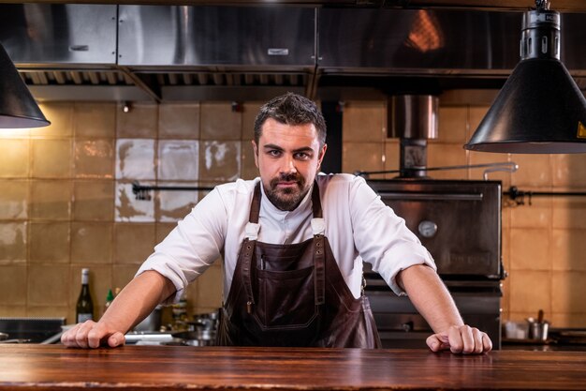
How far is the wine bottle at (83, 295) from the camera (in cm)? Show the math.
Edge pixels: (84, 268), (84, 322)
Physical size ≈ 28.1 cm
Size in pixels = 322 − 268 = 54 px
Focal length ≈ 770 px
Depth = focal length × physical size ÷ size in pixels = 770 × 28.1 ÷ 54 = 400.7 cm
